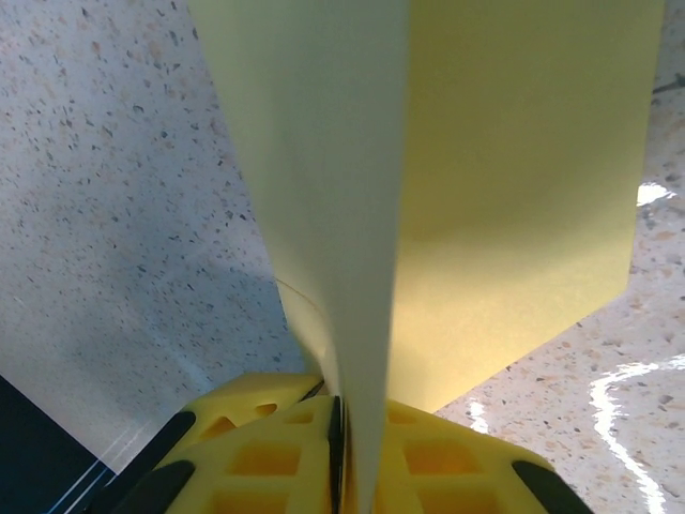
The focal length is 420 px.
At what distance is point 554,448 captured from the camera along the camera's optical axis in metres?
0.14

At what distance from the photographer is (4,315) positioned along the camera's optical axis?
0.36 metres

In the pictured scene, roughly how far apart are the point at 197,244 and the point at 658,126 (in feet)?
0.46

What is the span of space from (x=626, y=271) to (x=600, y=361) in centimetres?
2.9

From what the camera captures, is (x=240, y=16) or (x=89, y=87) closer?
(x=240, y=16)

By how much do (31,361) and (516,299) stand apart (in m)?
0.48

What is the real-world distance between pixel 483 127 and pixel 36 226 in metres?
0.23

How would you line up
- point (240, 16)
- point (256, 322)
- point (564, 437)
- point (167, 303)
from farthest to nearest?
1. point (167, 303)
2. point (256, 322)
3. point (564, 437)
4. point (240, 16)

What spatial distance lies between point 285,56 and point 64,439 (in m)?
0.69

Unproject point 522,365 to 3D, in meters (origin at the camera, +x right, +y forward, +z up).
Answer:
(0.052, 0.120, -0.030)

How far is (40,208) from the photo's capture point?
202mm

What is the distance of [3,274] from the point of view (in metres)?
0.29

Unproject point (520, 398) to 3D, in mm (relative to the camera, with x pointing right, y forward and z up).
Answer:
(54, 128, -42)

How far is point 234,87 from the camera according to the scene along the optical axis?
107mm

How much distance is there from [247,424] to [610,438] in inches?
4.27

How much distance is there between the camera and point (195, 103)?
0.386 feet

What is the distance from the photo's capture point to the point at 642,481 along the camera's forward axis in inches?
4.94

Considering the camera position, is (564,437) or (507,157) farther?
(564,437)

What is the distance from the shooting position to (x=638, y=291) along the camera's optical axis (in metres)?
0.09

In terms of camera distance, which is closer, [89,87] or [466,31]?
[466,31]

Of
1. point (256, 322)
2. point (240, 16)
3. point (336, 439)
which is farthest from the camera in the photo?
point (256, 322)

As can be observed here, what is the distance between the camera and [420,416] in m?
0.08

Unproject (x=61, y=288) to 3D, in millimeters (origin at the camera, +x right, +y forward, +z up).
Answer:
(-173, 254, -17)
